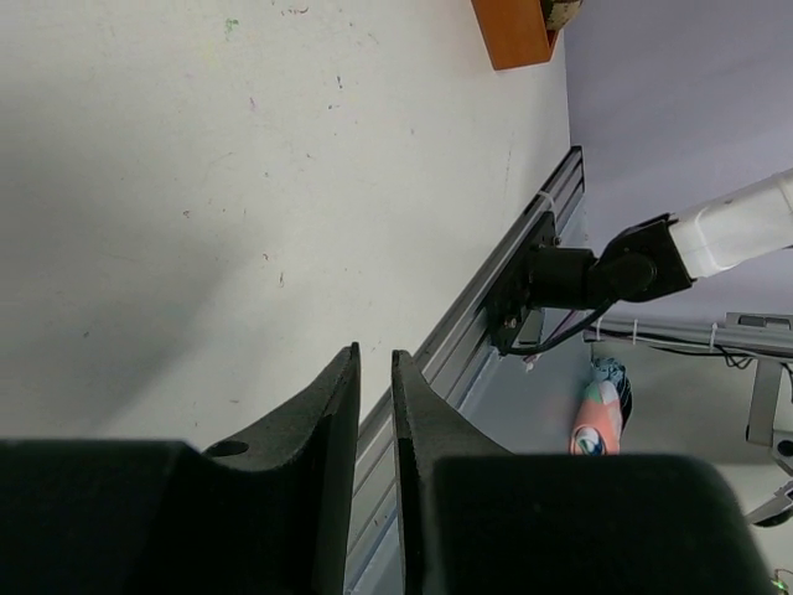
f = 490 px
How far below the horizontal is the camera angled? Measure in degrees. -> 32
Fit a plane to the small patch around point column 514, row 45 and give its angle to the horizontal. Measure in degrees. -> 88
